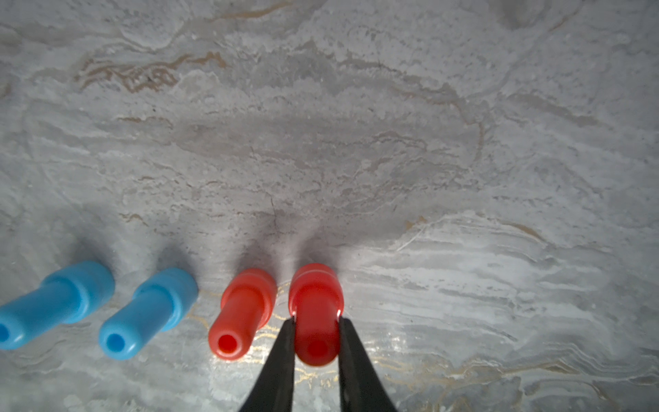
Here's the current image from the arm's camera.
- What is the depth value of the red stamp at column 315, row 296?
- approximately 3.8 inches
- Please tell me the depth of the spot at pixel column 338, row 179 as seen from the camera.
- approximately 4.8 inches
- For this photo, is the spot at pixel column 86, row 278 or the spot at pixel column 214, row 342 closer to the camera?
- the spot at pixel column 214, row 342
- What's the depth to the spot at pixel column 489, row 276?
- approximately 5.0 inches
